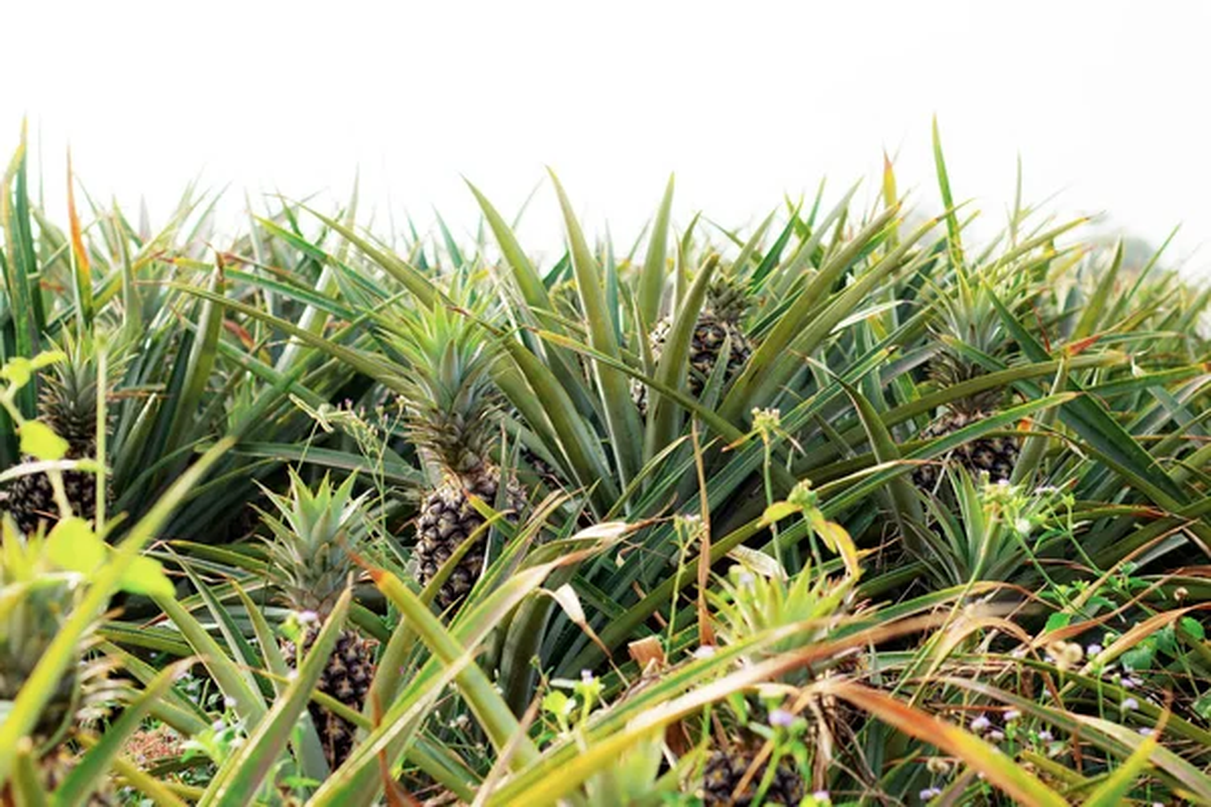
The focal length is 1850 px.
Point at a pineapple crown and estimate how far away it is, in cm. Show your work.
Pixel: (449, 386)
Endpoints: (434, 305), (463, 475)
Apparent size = sqrt((463 - 434)^2 + (475 - 305)^2) = 172 px
Physical size: about 18.0 cm
Depth = focal length * physical size / apparent size = 1850 * 18.0 / 172 = 193.6 cm
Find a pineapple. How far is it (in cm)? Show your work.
Pixel: (453, 442)
Endpoints: (445, 309), (461, 600)
Apparent size = sqrt((461 - 445)^2 + (600 - 309)^2) = 291 px
Physical size: about 30.6 cm
Depth = focal length * physical size / apparent size = 1850 * 30.6 / 291 = 194.5 cm
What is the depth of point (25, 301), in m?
2.46
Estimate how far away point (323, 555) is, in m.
1.72
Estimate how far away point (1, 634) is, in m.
1.28
